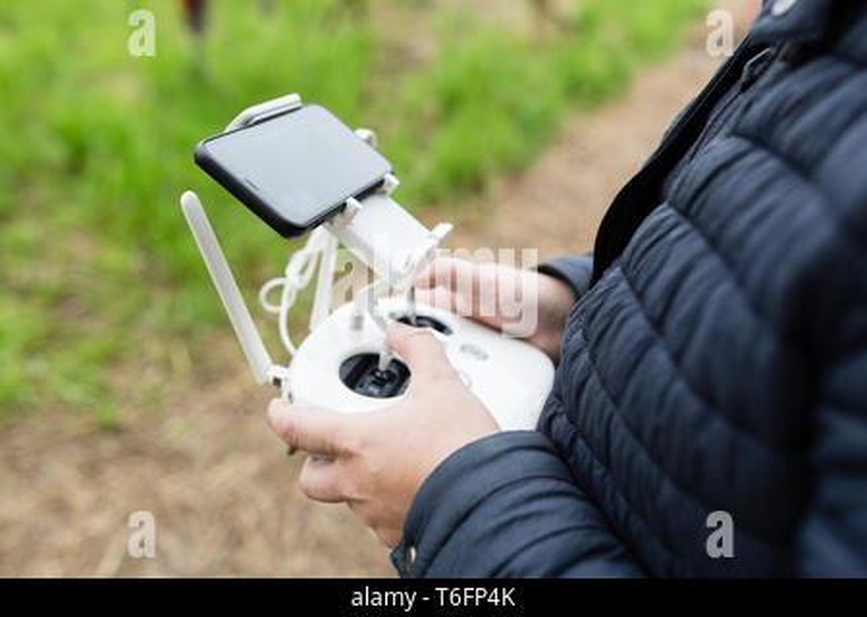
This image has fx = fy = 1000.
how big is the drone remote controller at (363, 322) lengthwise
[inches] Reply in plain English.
The length of the drone remote controller at (363, 322) is about 10.1 inches.

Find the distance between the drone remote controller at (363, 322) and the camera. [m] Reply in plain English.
The camera sees the drone remote controller at (363, 322) at a depth of 0.638 metres.

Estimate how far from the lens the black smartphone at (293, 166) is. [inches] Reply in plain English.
Relative to the camera, the black smartphone at (293, 166) sits at a depth of 22.8 inches.

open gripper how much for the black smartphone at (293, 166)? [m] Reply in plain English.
Edge to edge, the black smartphone at (293, 166) spans 0.072 metres.

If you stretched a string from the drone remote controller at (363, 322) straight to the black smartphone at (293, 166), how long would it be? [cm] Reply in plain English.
Between the drone remote controller at (363, 322) and the black smartphone at (293, 166), the distance is 11.5 centimetres.

